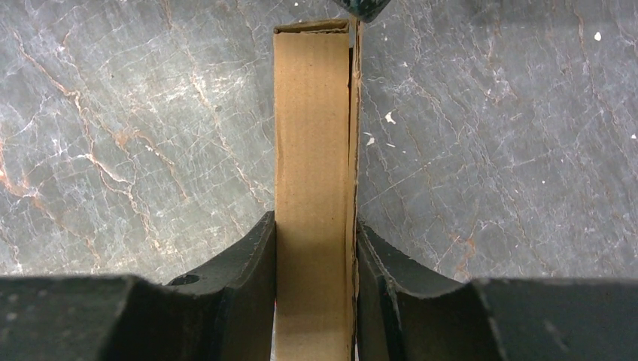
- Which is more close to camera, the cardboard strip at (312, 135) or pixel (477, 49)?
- The cardboard strip at (312, 135)
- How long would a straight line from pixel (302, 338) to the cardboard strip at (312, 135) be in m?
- 0.082 m
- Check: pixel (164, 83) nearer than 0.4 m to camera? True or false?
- True
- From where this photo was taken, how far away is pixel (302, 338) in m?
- 0.131 m
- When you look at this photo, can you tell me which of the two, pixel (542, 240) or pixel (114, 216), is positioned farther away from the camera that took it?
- Pixel (542, 240)
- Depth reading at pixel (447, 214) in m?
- 0.285 m
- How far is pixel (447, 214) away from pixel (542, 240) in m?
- 0.097 m
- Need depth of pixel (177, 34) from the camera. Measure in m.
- 0.250 m
